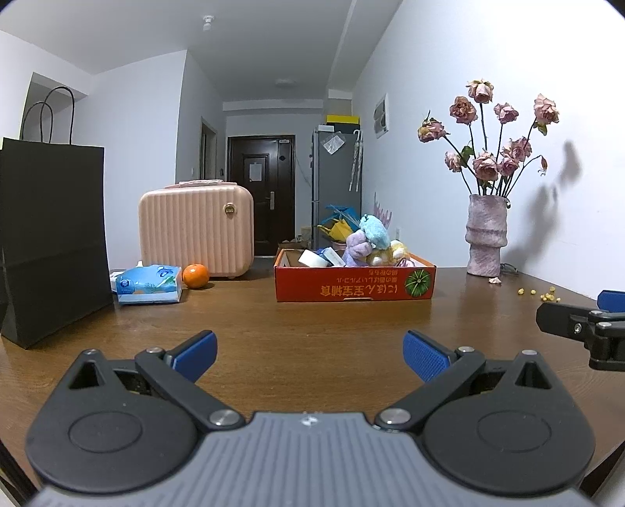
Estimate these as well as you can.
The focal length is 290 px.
For this image, determine the depth of the wooden table located at x=313, y=312. [cm]
Answer: About 51.4 cm.
For point x=254, y=158 and the tissue pack located at x=150, y=284, which is farther from the camera?
Answer: Point x=254, y=158.
From the camera, how far is the red box located at x=354, y=282? [cm]
Answer: About 55.9 cm.
Work out how far point x=224, y=206 is from the camera's viewpoint. [cm]
Answer: About 68.0 cm.
